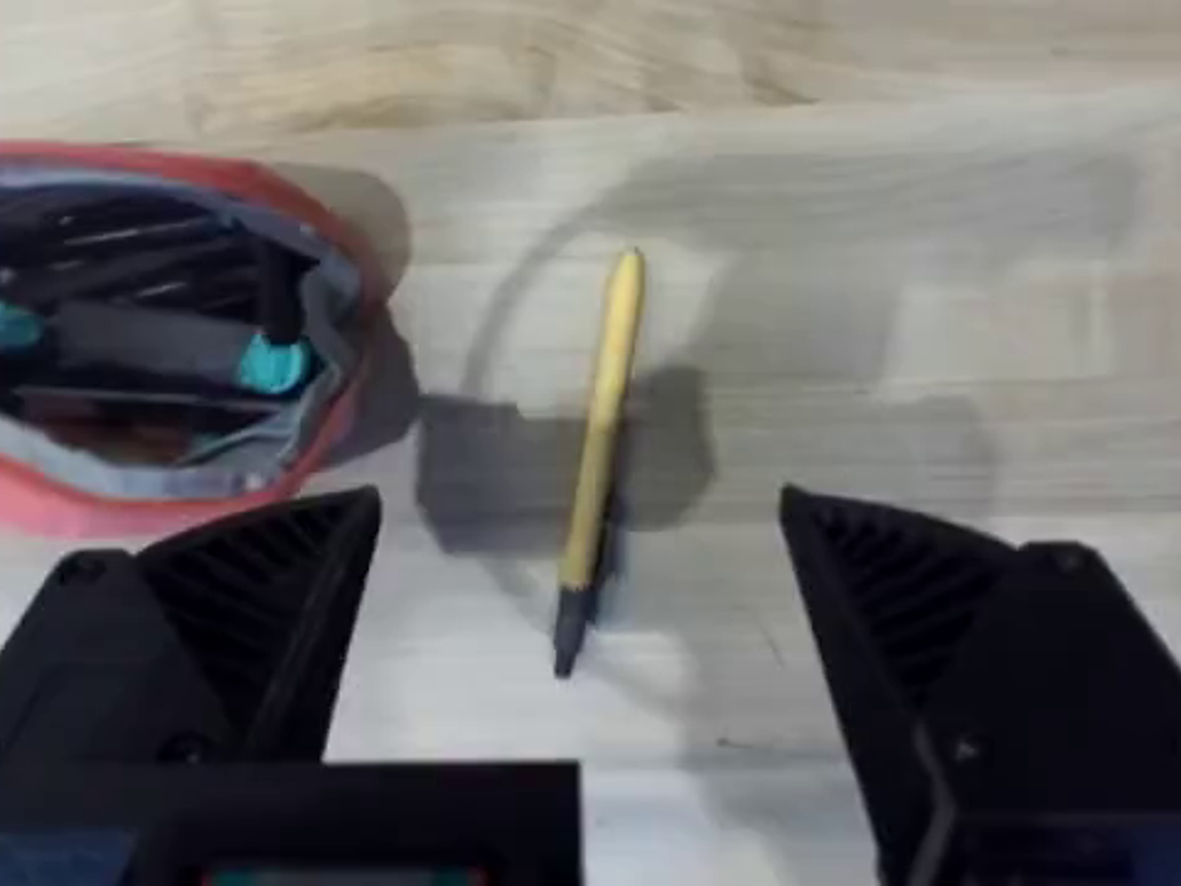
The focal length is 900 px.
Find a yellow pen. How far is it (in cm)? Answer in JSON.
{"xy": [596, 461], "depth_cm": 30.1}
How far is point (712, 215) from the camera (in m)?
0.30
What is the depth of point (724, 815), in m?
0.32
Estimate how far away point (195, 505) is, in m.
0.23
